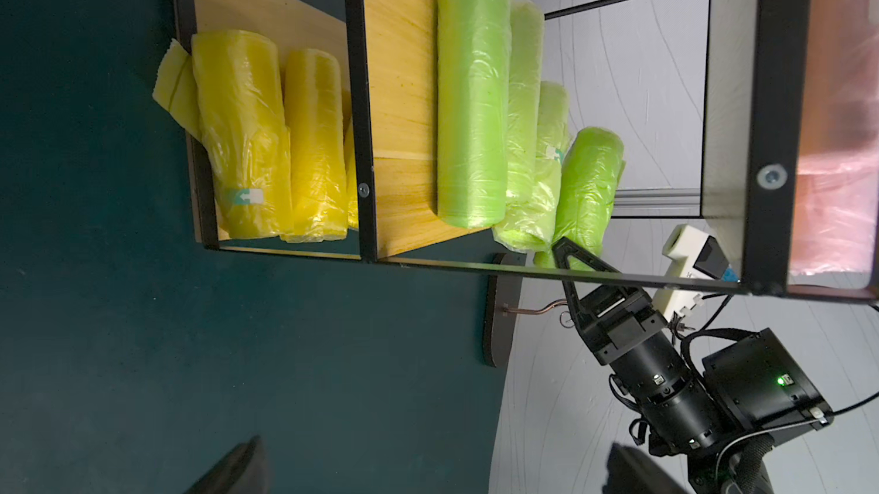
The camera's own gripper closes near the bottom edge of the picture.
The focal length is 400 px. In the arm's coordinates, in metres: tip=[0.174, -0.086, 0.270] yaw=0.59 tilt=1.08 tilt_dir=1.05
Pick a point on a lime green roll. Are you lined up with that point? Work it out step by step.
Lime green roll: at (591, 173)
Where the gripper would land if lowered straight down: (50, 323)
Offset right in the image: about 0.309 m
Offset up in the image: about 0.095 m
Image right, in the arm's axes = (cos(yaw), sin(yaw)) = (cos(0.59), sin(0.59)) = (0.831, 0.556)
Image up, in the arm's axes = (-sin(yaw), cos(yaw)) = (-0.556, 0.831)
Move = offset right * image right + offset up * image up = 0.309 * (0.831, 0.556) + 0.095 * (-0.556, 0.831) = (0.204, 0.251) m
New position = tip + move = (0.174, -0.086) + (0.204, 0.251) = (0.378, 0.165) m
Length of the move = sqrt(0.204^2 + 0.251^2) = 0.323 m
Lined up (within 0.02 m)? 0.323 >= 0.02, so no
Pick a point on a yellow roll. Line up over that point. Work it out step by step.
Yellow roll: at (243, 131)
Where the gripper would land if lowered straight down: (50, 323)
Offset right in the image: about 0.081 m
Offset up in the image: about 0.110 m
Image right, in the arm's axes = (cos(yaw), sin(yaw)) = (cos(0.59), sin(0.59)) = (0.831, 0.556)
Image up, in the arm's axes = (-sin(yaw), cos(yaw)) = (-0.556, 0.831)
Move = offset right * image right + offset up * image up = 0.081 * (0.831, 0.556) + 0.110 * (-0.556, 0.831) = (0.006, 0.136) m
New position = tip + move = (0.174, -0.086) + (0.006, 0.136) = (0.180, 0.050) m
Length of the move = sqrt(0.006^2 + 0.136^2) = 0.136 m
Lined up before moving (within 0.02 m)? 0.136 >= 0.02, so no
